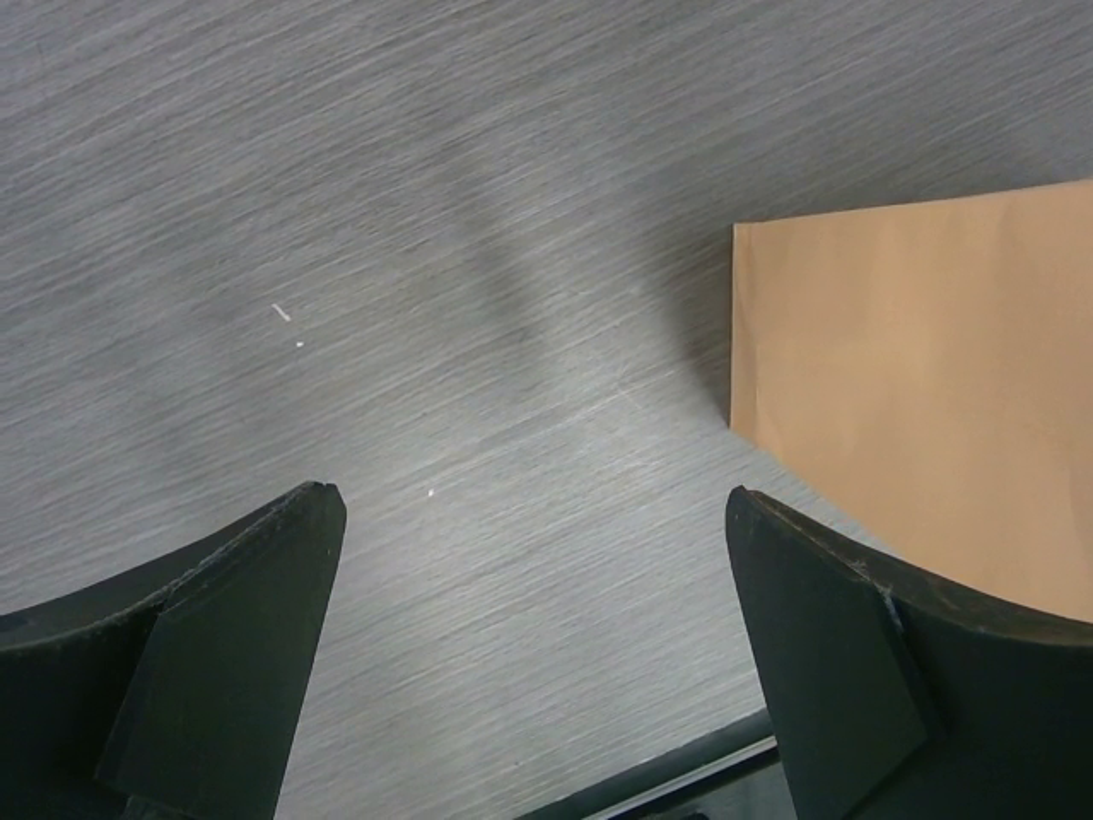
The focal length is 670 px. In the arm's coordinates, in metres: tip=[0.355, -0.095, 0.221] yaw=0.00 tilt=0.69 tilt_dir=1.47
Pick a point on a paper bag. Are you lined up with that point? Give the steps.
Paper bag: pixel (912, 340)
Going straight down, the gripper lands at: (503, 372)
Gap right in the image ≈ 0.120 m
Gap up in the image ≈ 0.030 m
Image right, in the arm's axes = (cos(yaw), sin(yaw)) = (cos(0.00), sin(0.00)) = (1.000, 0.000)
Image up, in the arm's axes = (-sin(yaw), cos(yaw)) = (0.000, 1.000)
Move = gap right · image right + gap up · image up = 0.120 · (1.000, 0.000) + 0.030 · (0.000, 1.000) = (0.120, 0.030) m
Target = tip + move = (0.355, -0.095) + (0.120, 0.030) = (0.475, -0.065) m
Length of the move = √(0.120² + 0.030²) = 0.124 m
Lined up (within 0.02 m)? 0.124 ≥ 0.02, so no
